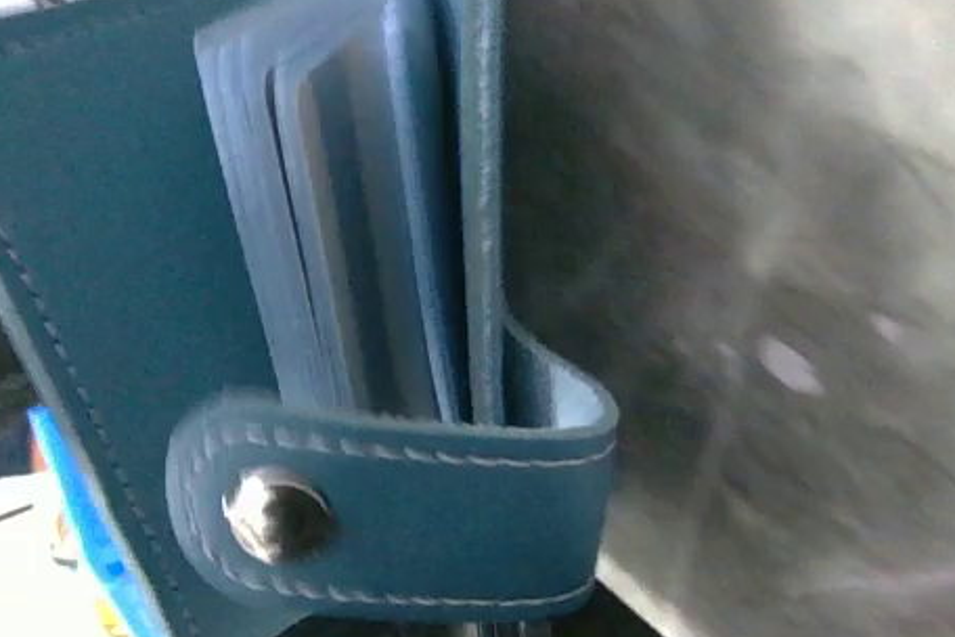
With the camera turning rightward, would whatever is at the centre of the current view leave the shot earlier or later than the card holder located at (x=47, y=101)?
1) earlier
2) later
2)
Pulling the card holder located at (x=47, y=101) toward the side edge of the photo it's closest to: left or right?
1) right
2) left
2)
